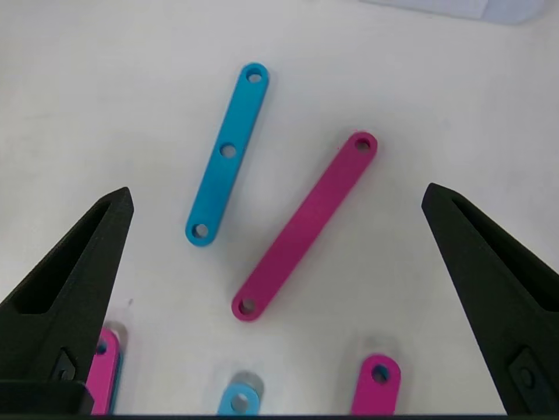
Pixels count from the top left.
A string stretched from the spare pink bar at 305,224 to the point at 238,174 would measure 5.2 cm.
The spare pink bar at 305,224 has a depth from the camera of 21.1 cm.
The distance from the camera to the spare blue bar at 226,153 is 22.8 cm.
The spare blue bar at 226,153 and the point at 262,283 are 8.1 cm apart.
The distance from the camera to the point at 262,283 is 20.4 cm.
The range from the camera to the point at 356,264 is 21.5 cm.
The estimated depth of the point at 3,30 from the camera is 25.9 cm.
